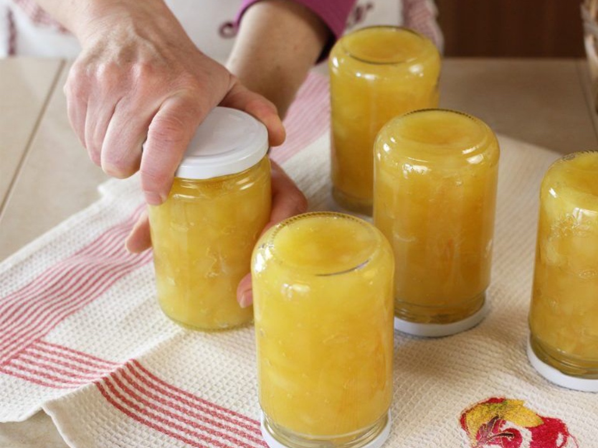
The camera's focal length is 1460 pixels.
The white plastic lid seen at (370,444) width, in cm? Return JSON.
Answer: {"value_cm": 6.8}
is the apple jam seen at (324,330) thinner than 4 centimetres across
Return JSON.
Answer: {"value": false}
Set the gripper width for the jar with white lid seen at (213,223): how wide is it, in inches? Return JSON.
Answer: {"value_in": 2.5}
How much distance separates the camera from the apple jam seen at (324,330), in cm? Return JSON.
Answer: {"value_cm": 72.7}
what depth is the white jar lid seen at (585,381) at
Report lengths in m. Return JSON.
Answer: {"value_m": 0.814}
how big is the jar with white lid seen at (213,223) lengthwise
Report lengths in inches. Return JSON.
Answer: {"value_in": 4.9}
